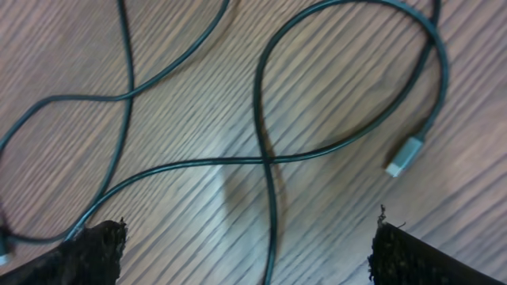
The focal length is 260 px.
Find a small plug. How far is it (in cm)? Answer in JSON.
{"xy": [405, 155], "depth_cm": 16.4}
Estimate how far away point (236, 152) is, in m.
0.19
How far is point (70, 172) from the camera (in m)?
0.21
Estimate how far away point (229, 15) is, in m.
0.19
